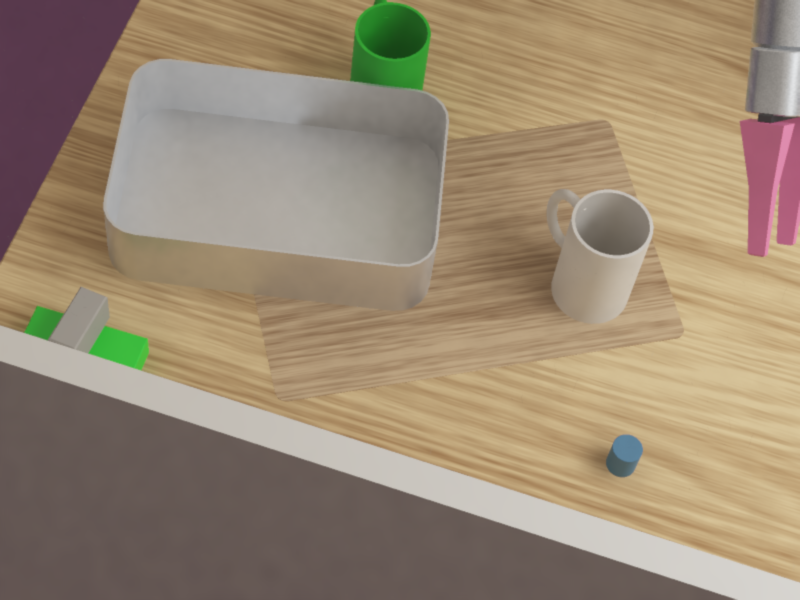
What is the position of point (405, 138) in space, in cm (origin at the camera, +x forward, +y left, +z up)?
(168.0, -0.5, 15.9)

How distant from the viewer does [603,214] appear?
1.56 metres

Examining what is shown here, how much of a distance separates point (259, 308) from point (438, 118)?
0.25 metres

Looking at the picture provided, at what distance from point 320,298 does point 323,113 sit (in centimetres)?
20.0

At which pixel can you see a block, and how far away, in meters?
(82, 321), 1.474 meters

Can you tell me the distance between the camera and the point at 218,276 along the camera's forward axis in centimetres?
155.6

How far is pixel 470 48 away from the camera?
1751mm

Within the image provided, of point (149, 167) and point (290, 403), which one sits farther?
point (149, 167)

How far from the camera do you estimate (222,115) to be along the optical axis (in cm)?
167.6

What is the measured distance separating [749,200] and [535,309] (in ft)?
1.09

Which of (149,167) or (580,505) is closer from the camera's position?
(580,505)

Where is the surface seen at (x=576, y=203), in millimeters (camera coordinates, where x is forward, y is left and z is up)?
(1541, -159, 87)

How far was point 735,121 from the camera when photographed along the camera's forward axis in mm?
1731

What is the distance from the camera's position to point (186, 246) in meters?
1.52

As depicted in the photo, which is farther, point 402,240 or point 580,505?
point 402,240

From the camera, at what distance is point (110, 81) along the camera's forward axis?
169.1 cm

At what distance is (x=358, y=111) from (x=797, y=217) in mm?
476

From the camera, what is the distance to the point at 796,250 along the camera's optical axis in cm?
165.5
